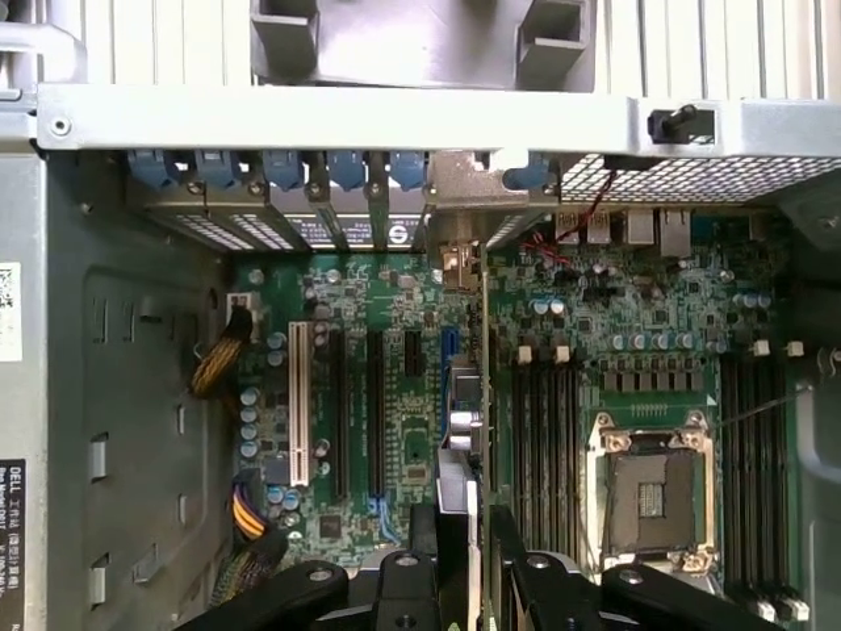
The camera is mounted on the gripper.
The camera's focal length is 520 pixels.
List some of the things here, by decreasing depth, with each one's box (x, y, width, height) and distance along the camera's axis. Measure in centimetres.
1. black RAM slot: [771, 363, 21, 227], 29.8 cm
2. black RAM slot: [528, 363, 19, 186], 29.0 cm
3. green motherboard: [233, 217, 569, 377], 28.9 cm
4. black RAM slot: [511, 364, 19, 172], 28.9 cm
5. black RAM slot: [403, 330, 21, 47], 28.0 cm
6. black RAM slot: [329, 330, 21, 170], 27.7 cm
7. black RAM slot: [367, 331, 19, 166], 27.6 cm
8. white PCI slot: [288, 322, 23, 164], 27.2 cm
9. blue plastic clip: [389, 151, 37, 40], 16.6 cm
10. blue plastic clip: [327, 150, 38, 41], 16.5 cm
11. blue plastic clip: [263, 150, 42, 42], 16.3 cm
12. blue plastic clip: [196, 150, 47, 39], 16.2 cm
13. blue plastic clip: [127, 150, 53, 39], 16.0 cm

